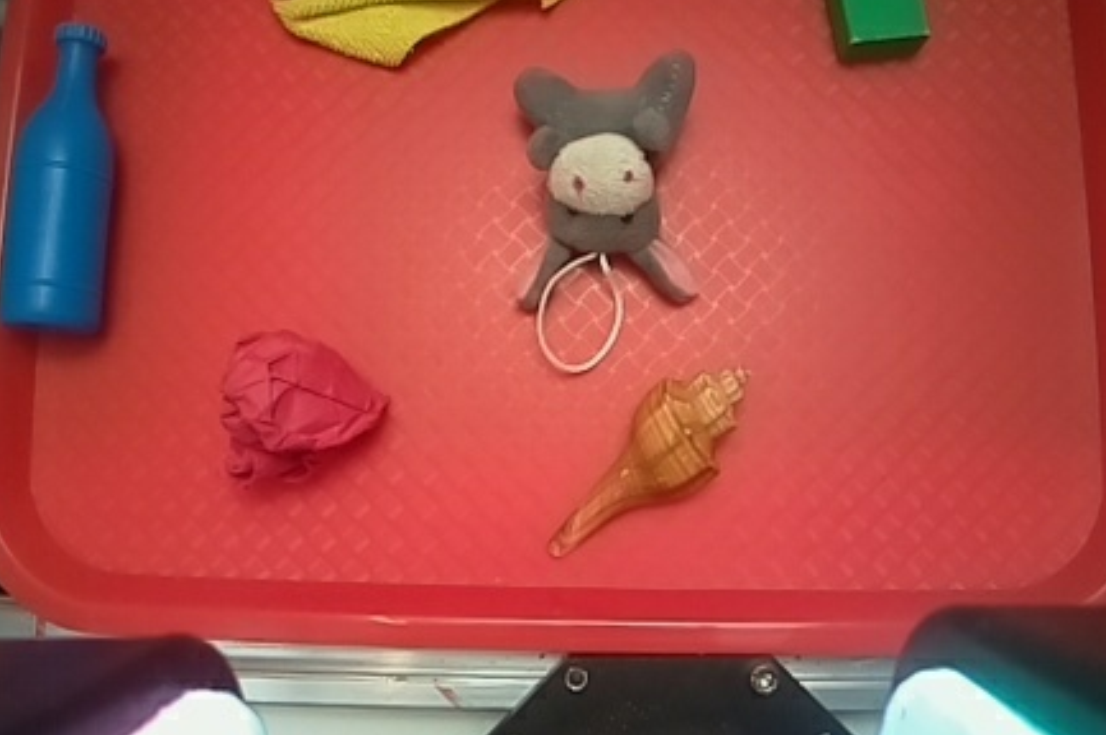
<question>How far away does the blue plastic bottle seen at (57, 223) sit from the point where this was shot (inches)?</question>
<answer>11.1 inches</answer>
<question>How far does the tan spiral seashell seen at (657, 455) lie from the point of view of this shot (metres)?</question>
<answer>0.265 metres</answer>
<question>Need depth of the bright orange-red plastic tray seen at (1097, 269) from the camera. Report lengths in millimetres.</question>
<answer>292 millimetres</answer>
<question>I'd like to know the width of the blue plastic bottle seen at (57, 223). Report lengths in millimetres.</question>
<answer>34 millimetres</answer>
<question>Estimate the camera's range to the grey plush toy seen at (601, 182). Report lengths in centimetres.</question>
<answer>26.5 centimetres</answer>
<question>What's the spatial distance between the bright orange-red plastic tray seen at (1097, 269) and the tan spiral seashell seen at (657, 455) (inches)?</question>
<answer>6.9 inches</answer>
